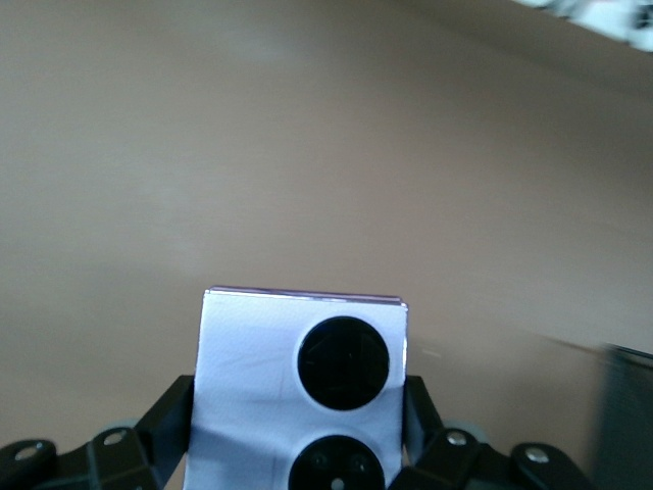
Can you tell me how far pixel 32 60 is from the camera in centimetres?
29.3

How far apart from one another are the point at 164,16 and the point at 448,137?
0.242m

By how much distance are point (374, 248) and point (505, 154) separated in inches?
5.27

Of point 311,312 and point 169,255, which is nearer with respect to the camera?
point 311,312

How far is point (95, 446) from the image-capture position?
4.15 inches

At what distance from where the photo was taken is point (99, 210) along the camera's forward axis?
0.945ft

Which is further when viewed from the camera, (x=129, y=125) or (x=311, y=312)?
(x=129, y=125)

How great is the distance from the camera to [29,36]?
0.964ft

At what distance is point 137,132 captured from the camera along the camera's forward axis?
0.295m

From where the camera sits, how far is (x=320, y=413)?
0.456ft

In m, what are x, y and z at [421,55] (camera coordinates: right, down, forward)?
(0.076, -0.156, 0.320)

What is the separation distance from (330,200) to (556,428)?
250 mm

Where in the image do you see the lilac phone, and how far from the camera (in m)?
[266,360], 0.143 m

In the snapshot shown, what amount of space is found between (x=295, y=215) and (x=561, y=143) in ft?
0.752

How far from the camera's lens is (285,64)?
0.309 metres

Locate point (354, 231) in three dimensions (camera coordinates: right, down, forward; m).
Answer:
(0.020, -0.012, 0.304)

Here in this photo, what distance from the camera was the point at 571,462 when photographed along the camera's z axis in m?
0.098
